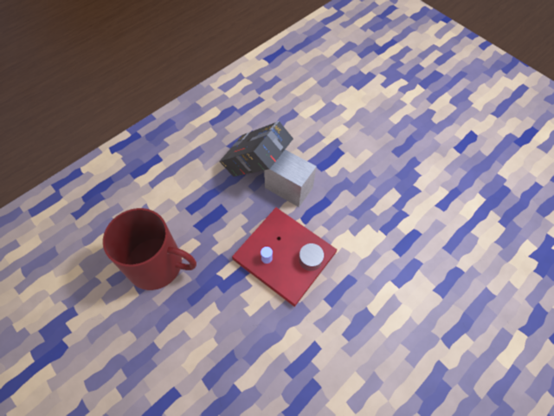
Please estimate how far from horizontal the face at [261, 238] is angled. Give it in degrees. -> 0°
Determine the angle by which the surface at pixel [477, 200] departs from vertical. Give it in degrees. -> 90°
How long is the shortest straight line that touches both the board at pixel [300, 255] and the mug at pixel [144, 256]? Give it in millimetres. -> 62 millimeters
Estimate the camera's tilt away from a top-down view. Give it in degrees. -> 28°
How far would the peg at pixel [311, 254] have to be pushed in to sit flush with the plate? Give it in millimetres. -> 22 millimeters
